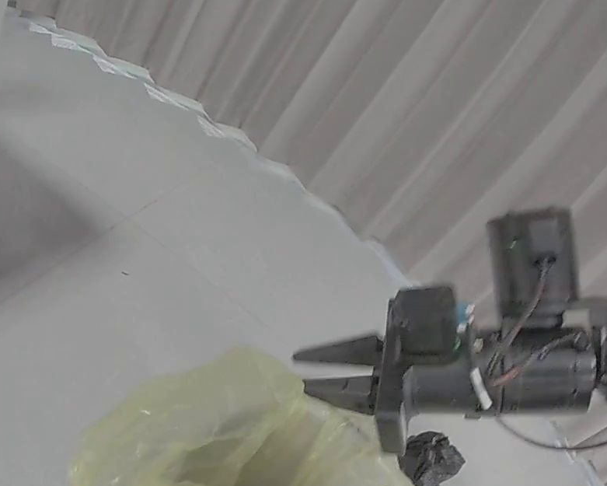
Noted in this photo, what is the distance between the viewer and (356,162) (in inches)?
50.78

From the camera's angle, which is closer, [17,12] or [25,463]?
[25,463]

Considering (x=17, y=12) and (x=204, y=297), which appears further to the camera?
(x=17, y=12)

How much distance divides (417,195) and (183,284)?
0.87 meters

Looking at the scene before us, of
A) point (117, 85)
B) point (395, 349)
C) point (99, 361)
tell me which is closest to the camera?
point (395, 349)

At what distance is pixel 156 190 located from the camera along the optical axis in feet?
2.69

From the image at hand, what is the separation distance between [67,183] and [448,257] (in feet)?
3.73

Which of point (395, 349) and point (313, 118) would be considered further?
point (313, 118)

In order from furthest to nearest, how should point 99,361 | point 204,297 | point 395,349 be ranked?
1. point 204,297
2. point 99,361
3. point 395,349

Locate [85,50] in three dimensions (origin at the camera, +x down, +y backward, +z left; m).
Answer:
(-0.732, -1.255, 0.708)

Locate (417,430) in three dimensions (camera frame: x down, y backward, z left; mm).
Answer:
(368, -820, -258)

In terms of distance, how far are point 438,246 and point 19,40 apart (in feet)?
4.84

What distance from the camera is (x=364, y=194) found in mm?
1324

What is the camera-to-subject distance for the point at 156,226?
728mm

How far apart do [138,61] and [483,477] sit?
61.83 inches

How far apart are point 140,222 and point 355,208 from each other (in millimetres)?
786

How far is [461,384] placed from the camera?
257 mm

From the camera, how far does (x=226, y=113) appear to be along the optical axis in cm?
128.7

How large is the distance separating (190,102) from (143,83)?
17.8 centimetres

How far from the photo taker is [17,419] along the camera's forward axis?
0.32 metres

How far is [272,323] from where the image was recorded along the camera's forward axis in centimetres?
73.9

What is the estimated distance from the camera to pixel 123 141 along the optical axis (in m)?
0.90

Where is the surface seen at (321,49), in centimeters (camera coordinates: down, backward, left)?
(-55.2, -117.8, -8.1)
